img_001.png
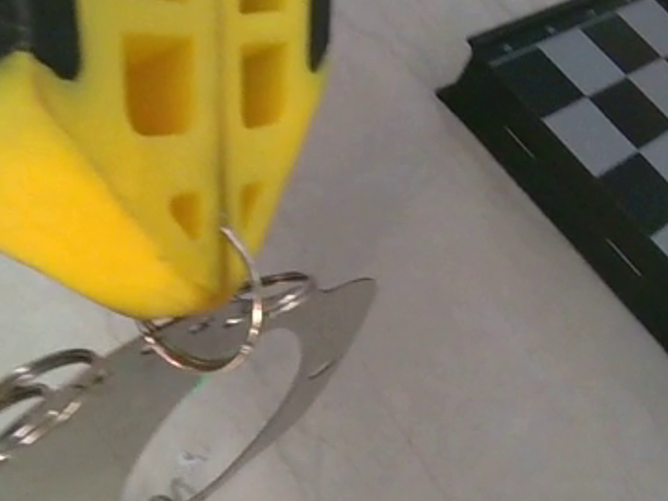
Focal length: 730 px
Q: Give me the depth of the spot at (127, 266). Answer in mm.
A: 84 mm.
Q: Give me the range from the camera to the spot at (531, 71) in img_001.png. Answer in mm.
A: 392 mm.
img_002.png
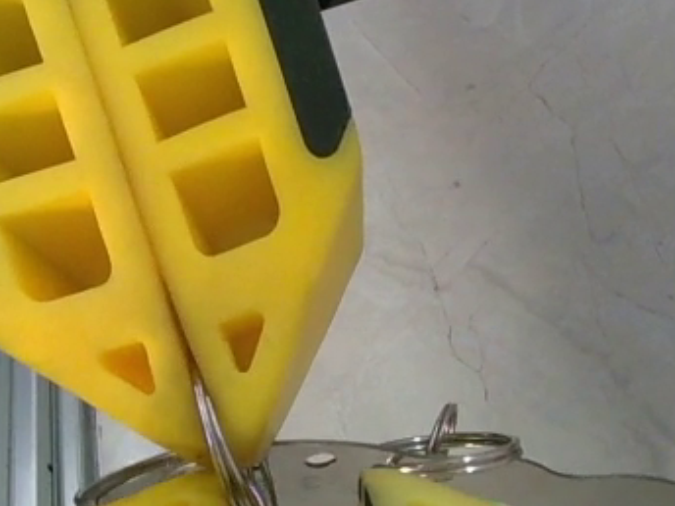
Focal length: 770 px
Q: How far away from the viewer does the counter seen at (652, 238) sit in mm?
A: 320 mm.
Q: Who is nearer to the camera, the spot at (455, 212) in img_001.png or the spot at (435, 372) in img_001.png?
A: The spot at (435, 372) in img_001.png.
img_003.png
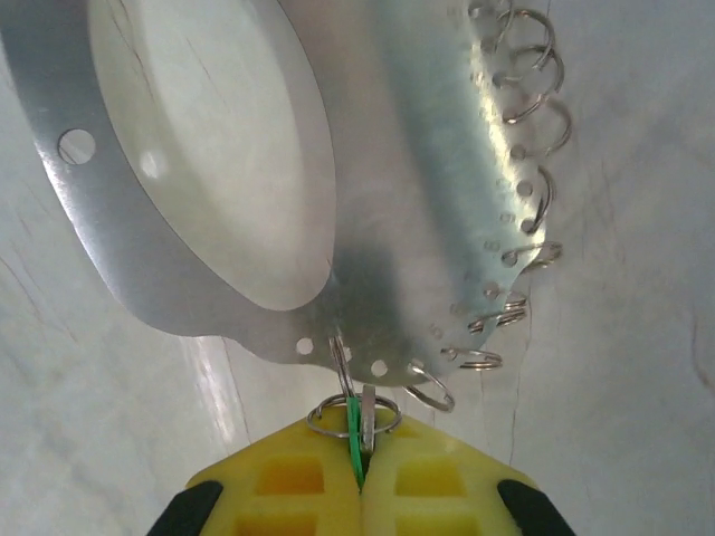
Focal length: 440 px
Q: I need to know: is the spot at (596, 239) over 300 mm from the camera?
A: No.
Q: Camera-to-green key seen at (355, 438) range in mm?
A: 76 mm.
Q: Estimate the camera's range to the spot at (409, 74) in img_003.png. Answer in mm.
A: 123 mm.
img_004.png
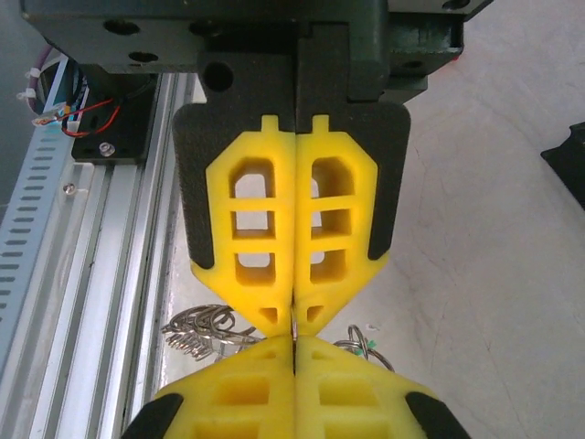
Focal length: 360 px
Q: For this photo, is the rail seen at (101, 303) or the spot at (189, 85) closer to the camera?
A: The rail seen at (101, 303).
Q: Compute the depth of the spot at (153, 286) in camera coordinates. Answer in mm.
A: 297 mm.
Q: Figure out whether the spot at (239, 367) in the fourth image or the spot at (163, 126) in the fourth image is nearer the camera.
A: The spot at (239, 367) in the fourth image.
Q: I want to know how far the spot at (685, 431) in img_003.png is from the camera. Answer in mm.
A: 138 mm.
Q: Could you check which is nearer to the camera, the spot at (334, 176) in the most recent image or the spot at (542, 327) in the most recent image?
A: The spot at (334, 176) in the most recent image.
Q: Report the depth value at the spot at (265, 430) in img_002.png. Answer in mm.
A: 85 mm.
